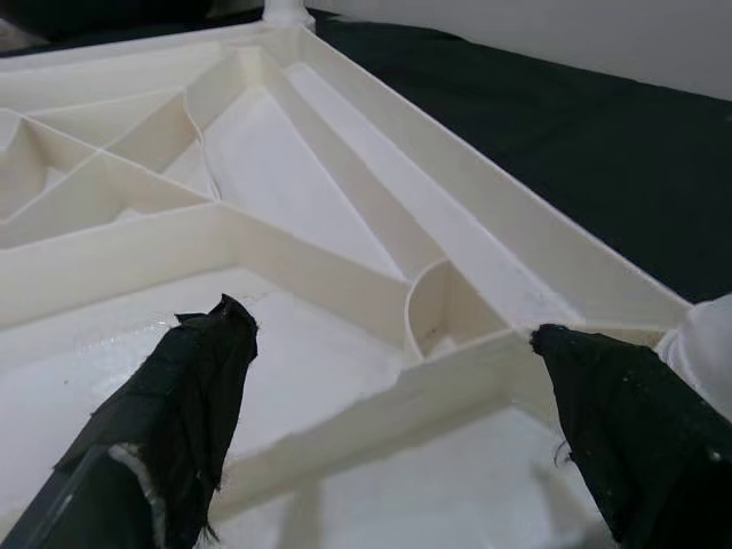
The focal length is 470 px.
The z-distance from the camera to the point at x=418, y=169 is 27.2 cm.
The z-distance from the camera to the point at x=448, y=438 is 15.0 cm.
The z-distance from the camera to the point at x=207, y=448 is 7.6 cm.
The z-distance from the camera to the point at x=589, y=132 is 33.4 cm.
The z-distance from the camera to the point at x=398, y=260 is 22.0 cm.
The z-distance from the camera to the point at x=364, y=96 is 33.6 cm.
